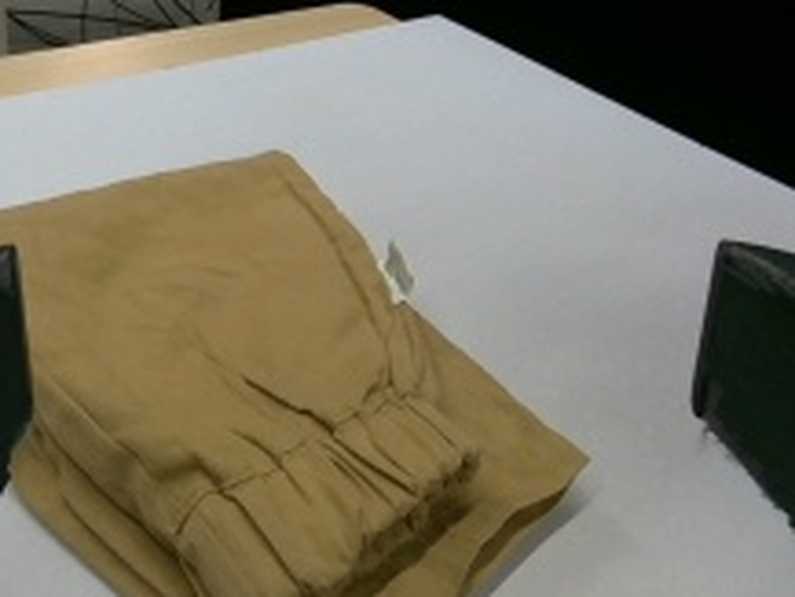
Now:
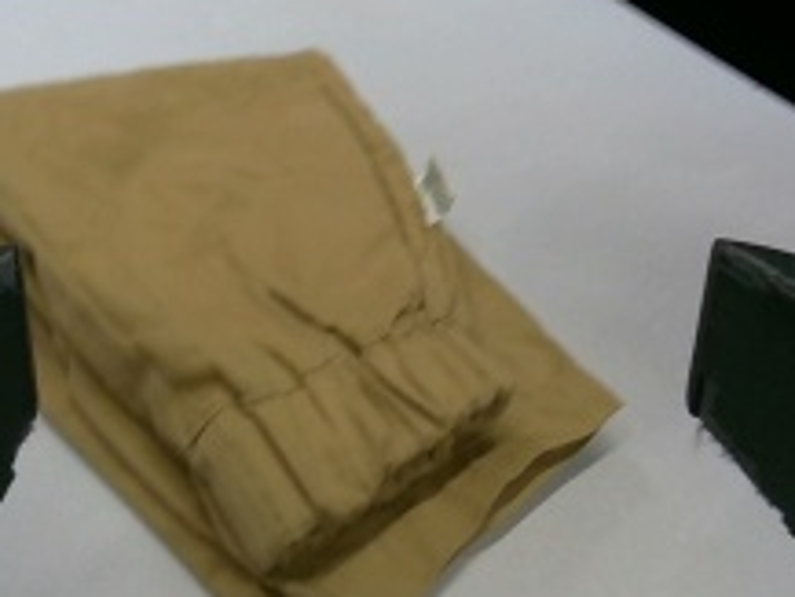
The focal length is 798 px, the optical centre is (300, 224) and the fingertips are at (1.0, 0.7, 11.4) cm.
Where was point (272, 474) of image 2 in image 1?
[254, 553]
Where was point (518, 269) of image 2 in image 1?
[482, 339]
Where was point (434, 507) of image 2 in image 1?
[415, 574]
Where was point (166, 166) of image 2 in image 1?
[143, 272]
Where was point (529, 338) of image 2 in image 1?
[496, 404]
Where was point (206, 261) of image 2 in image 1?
[184, 357]
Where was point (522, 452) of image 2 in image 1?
[496, 513]
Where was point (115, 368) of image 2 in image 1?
[102, 465]
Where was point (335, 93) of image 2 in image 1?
[298, 188]
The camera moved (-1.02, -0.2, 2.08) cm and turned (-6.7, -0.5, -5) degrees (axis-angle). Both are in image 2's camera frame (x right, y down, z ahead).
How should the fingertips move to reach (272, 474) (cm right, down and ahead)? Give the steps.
Same point in image 1: (254, 553)
Lens distortion: small
With the camera's turn undone = (254, 553) rotated by (6.7, 0.5, 5) degrees = (239, 444)
Parallax in x = 239 − 272 = -33 px
Pixels from centre = 239 − 300 = -61 px
Depth = (focal length × move right − pixels from centre × move ahead) / parallax = (798 × (-1.02) − (-61) × 2.08) / (-33) = (-813.96 − (-126.88)) / (-33) = -687.08 / (-33) = 20.8 cm
Right of the camera = (x − centre x) × depth / focal length = (272 − 300) × 20.8 / 798 = -0.7 cm
Down from the camera = (y − centre y) × depth / focal length = (474 − 224) × 20.8 / 798 = 6.5 cm
From the fingertips = (right, down, depth) − fingertips = (-0.7, 6.5, 20.8) − (1.0, 0.7, 11.4) = (-1.7, 5.8, 9.4) cm
If I closed now, would that point be between the fingertips? no
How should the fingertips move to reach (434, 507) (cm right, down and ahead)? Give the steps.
Same point in image 1: (415, 574)
Lens distortion: small
With the camera's turn undone = (415, 574) rotated by (6.7, 0.5, 5) degrees = (391, 477)
Parallax in x = 391 − 434 = -43 px
Pixels from centre = 391 − 300 = 91 px
Depth = (focal length × move right − pixels from centre × move ahead) / parallax = (798 × (-1.02) − 91 × 2.08) / (-43) = (-813.96 − 189.28) / (-43) = -1003.24 / (-43) = 23.3 cm
Right of the camera = (x − centre x) × depth / focal length = (434 − 300) × 23.3 / 798 = 3.9 cm
Down from the camera = (y − centre y) × depth / focal length = (507 − 224) × 23.3 / 798 = 8.3 cm
From the fingertips = (right, down, depth) − fingertips = (3.9, 8.3, 23.3) − (1.0, 0.7, 11.4) = (2.9, 7.6, 11.9) cm
If I closed now, would that point be between the fingertips? no
